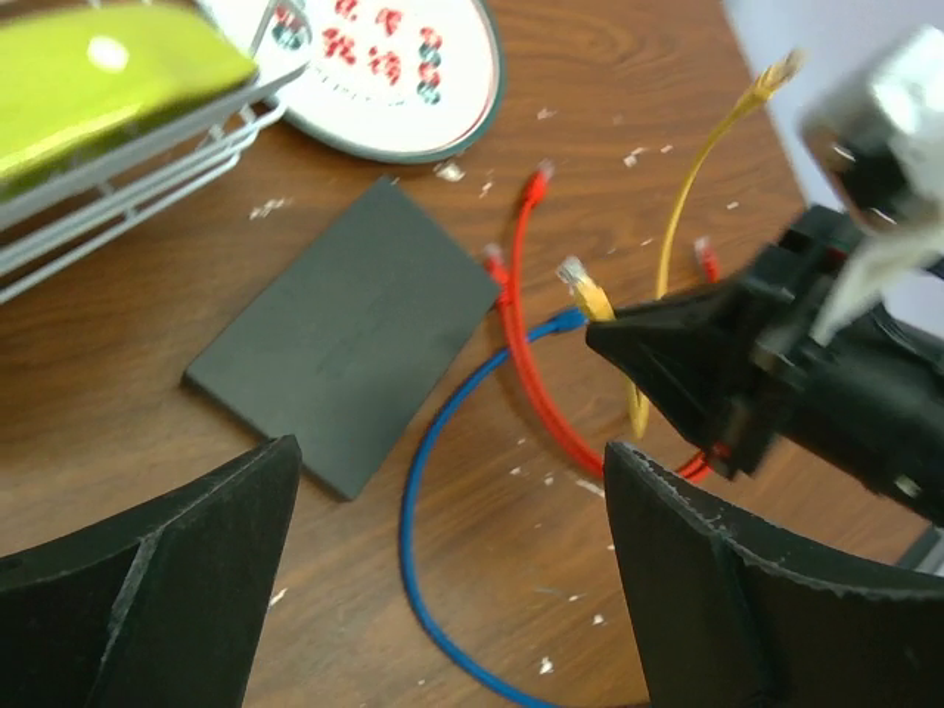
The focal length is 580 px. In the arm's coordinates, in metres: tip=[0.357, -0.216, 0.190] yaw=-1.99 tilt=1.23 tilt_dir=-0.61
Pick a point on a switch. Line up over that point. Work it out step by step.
Switch: pixel (347, 332)
Going straight down, the gripper lands at: (301, 506)
Error right in the picture ~ 0.008 m
Error up in the picture ~ 0.087 m
Picture right, in the arm's axes = (cos(yaw), sin(yaw)) = (cos(-1.99), sin(-1.99)) = (-0.407, -0.913)
Picture up, in the arm's axes = (-sin(yaw), cos(yaw)) = (0.913, -0.407)
Move = error right * picture right + error up * picture up = 0.008 * (-0.407, -0.913) + 0.087 * (0.913, -0.407) = (0.076, -0.043) m
Target = tip + move = (0.357, -0.216) + (0.076, -0.043) = (0.433, -0.259) m
Length of the move = sqrt(0.076**2 + (-0.043)**2) = 0.087 m
Lined up before the move (within 0.02 m)? 0.087 >= 0.02, so no
